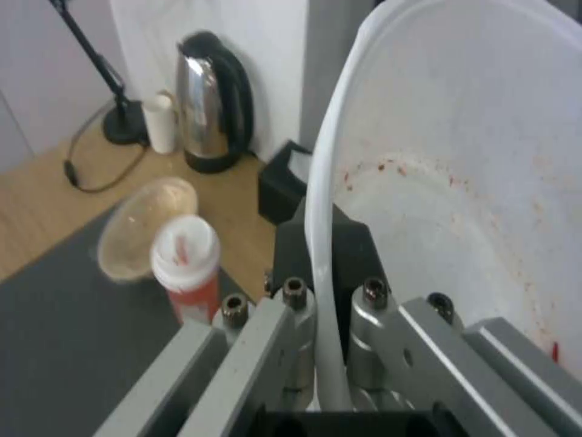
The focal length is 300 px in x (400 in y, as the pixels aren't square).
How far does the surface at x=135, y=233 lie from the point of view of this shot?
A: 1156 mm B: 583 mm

B: 583 mm

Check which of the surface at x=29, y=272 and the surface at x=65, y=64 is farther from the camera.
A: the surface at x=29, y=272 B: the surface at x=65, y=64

B: the surface at x=65, y=64

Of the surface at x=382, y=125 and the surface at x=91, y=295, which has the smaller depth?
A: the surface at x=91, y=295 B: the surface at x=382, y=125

B: the surface at x=382, y=125

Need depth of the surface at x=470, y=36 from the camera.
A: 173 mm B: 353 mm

A: 173 mm

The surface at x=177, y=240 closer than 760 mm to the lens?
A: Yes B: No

A: Yes

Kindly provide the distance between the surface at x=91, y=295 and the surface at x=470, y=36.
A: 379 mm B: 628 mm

B: 628 mm

